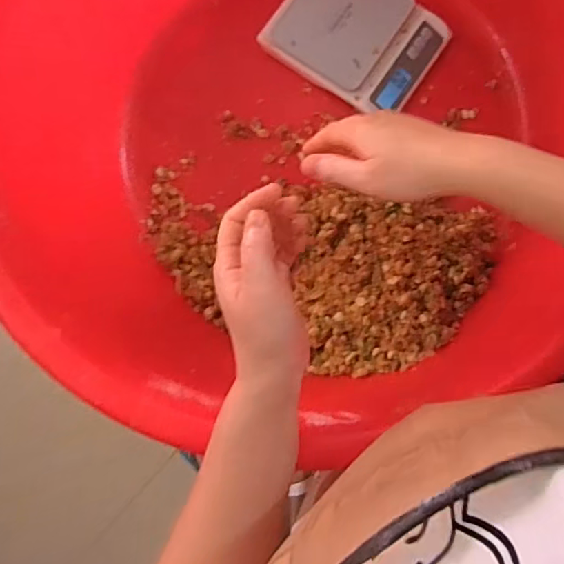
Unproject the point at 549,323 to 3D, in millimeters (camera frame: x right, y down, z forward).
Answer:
(233, 34, 436)

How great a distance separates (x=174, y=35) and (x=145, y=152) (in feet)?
0.47

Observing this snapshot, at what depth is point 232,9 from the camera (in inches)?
25.01

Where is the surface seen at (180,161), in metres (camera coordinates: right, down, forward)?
(-0.112, -0.145, 0.636)

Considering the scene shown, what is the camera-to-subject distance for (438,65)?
60.2cm

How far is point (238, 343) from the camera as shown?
1.259ft

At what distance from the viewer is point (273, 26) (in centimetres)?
59.2

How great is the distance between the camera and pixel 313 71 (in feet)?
1.97

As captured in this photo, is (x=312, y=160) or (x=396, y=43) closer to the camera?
(x=312, y=160)

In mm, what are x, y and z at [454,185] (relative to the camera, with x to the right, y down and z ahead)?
(122, -69, 351)

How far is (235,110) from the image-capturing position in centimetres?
63.4

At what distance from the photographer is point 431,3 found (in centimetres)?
60.9

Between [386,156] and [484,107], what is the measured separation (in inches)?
11.88

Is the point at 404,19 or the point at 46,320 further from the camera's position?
the point at 404,19

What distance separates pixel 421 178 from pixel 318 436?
0.716ft

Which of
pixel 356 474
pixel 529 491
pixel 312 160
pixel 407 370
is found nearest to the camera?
pixel 529 491

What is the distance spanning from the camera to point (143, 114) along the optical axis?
0.64m

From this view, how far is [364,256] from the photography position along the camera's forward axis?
0.56 metres

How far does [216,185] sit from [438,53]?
0.31 m

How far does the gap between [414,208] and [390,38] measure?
0.654 feet

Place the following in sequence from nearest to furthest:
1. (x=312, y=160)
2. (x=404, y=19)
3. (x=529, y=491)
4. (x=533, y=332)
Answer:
(x=529, y=491), (x=312, y=160), (x=533, y=332), (x=404, y=19)

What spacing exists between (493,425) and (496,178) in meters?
0.16

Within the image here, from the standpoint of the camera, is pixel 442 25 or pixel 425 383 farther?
pixel 442 25
